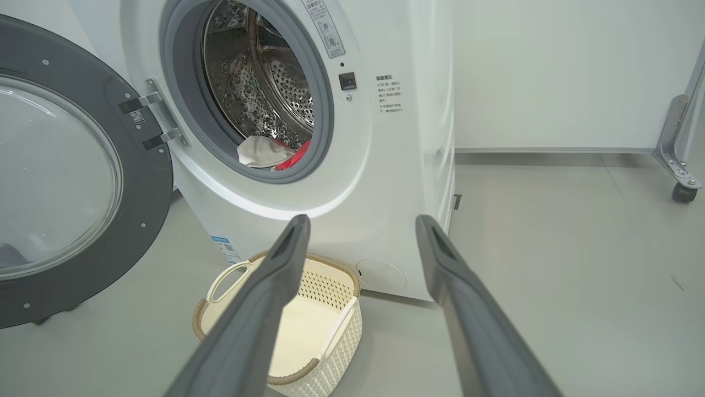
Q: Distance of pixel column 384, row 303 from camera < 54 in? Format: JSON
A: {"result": true}
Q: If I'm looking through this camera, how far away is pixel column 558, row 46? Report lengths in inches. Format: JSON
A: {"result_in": 26.4}
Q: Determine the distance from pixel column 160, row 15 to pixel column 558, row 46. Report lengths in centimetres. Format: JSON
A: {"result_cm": 88.5}
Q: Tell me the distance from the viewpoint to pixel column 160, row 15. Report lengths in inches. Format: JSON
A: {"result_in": 15.9}
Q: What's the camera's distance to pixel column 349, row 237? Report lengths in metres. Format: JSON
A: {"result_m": 0.523}
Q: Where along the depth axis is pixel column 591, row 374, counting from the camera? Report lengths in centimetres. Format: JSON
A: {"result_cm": 41.2}
